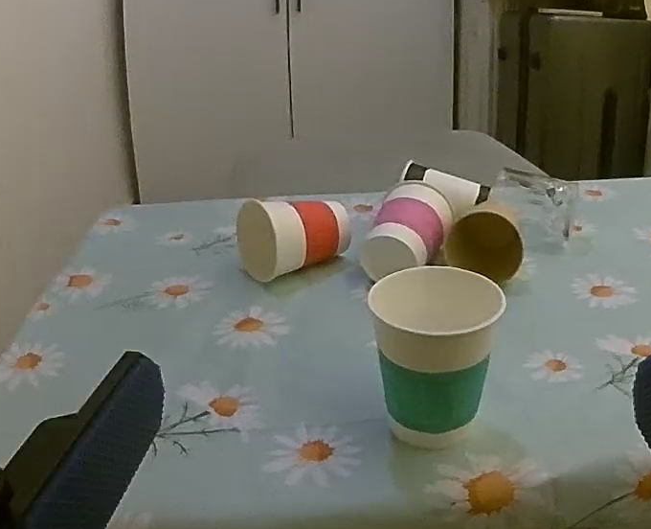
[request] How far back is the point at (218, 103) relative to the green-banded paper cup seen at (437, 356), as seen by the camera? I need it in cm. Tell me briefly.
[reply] Approximately 142.3 centimeters.
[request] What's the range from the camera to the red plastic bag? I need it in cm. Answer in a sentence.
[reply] I can't tell, because I don't see any red plastic bag.
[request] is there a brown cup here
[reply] Yes.
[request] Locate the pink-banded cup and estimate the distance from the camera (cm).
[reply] (408, 228), 50.8 centimeters
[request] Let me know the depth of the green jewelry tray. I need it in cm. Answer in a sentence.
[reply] This image doesn't seem to have a green jewelry tray in it.
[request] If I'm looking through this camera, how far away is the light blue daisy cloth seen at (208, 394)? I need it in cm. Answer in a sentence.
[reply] It's 39.5 centimeters away.
